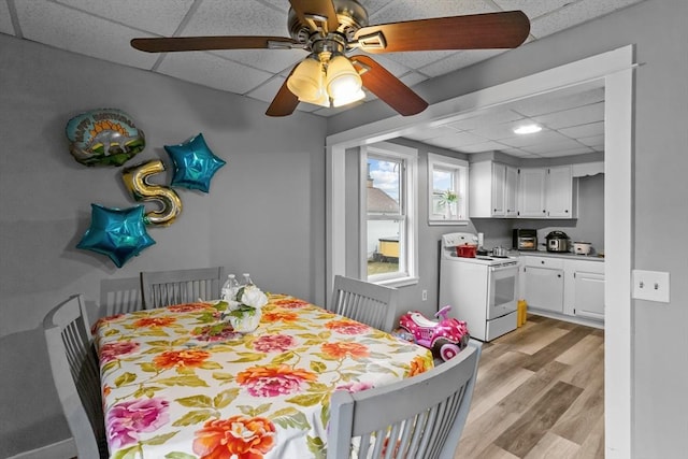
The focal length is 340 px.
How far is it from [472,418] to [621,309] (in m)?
1.28

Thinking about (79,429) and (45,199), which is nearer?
(79,429)

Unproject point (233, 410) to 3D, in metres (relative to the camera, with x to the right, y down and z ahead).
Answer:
(-0.29, 0.48, 0.90)

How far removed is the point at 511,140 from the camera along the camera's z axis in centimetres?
380

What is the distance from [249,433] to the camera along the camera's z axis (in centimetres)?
82

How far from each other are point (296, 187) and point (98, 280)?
158 centimetres

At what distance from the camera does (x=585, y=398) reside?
2.58 m

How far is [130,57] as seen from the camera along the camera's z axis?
2.09 m

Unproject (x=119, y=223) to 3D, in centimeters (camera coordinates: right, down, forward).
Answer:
(-134, -4, 204)

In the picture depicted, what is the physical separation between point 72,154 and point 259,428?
79.4 inches

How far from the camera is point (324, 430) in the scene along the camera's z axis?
0.91m

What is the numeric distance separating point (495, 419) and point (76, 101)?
10.9 ft

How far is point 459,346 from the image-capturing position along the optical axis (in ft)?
10.3

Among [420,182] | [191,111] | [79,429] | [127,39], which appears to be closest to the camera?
[79,429]

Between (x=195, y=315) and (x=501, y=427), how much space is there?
6.66 ft

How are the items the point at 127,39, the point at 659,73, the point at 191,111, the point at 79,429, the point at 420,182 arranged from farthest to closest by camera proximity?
the point at 420,182 → the point at 191,111 → the point at 127,39 → the point at 659,73 → the point at 79,429

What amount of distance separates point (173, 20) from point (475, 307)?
3701mm

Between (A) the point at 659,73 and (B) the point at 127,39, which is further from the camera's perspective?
(B) the point at 127,39

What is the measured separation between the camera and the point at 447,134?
3574mm

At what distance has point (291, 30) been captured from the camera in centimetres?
128

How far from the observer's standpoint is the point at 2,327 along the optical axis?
1.86 metres

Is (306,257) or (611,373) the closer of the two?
(611,373)

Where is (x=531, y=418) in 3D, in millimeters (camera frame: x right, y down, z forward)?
(1270, 1281, 2314)
